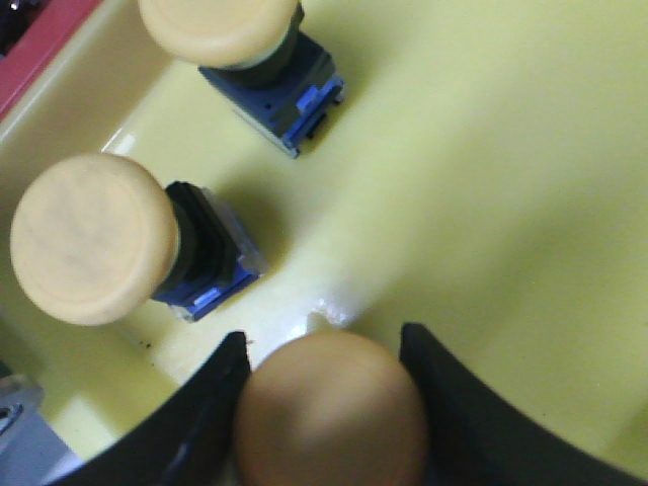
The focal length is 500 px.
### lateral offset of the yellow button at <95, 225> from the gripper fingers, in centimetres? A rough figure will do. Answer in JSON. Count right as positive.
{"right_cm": -5}

